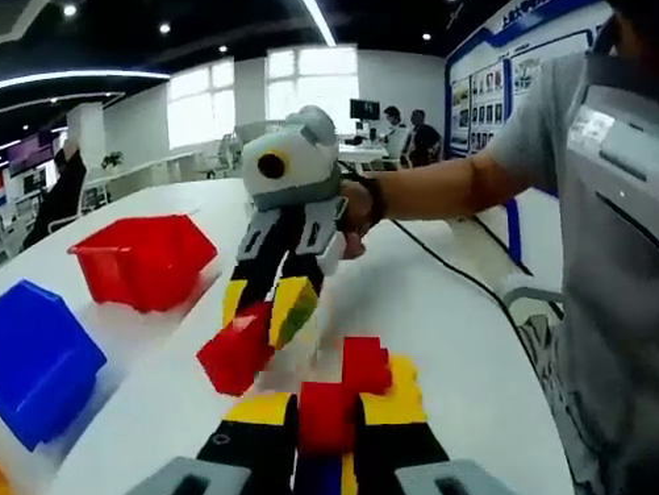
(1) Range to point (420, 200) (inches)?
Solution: 13.4
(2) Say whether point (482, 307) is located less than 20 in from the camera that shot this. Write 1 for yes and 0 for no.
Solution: 1
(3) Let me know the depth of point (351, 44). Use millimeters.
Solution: 3319
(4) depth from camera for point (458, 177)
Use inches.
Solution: 13.9
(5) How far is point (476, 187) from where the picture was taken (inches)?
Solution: 14.2
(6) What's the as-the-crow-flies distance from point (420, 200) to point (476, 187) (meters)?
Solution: 0.104
